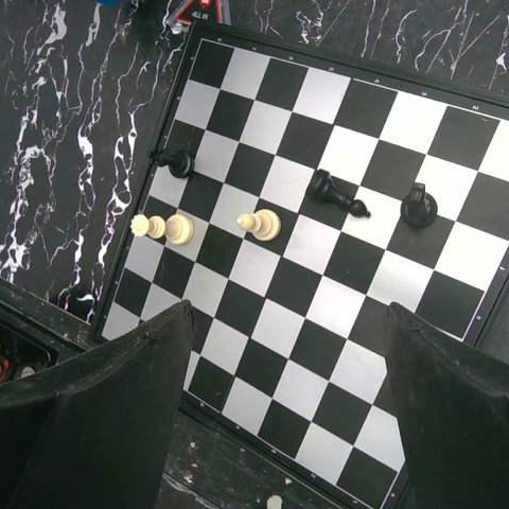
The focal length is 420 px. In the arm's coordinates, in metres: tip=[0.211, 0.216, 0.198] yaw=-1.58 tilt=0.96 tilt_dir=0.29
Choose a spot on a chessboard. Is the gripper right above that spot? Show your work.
Chessboard: at (287, 366)
Going straight down, the gripper lands at: (375, 294)
Offset right in the image: about -0.068 m
Offset up in the image: about -0.057 m
Image right, in the arm's axes = (cos(yaw), sin(yaw)) = (cos(-1.58), sin(-1.58)) = (-0.009, -1.000)
Image up, in the arm's axes = (-sin(yaw), cos(yaw)) = (1.000, -0.009)
Move = offset right * image right + offset up * image up = -0.068 * (-0.009, -1.000) + (-0.057) * (1.000, -0.009) = (-0.056, 0.069) m
New position = tip + move = (0.211, 0.216) + (-0.056, 0.069) = (0.155, 0.285) m
Distance to move = sqrt((-0.056)^2 + 0.069^2) = 0.089 m
Lined up (within 0.02 m)? 0.089 >= 0.02, so no
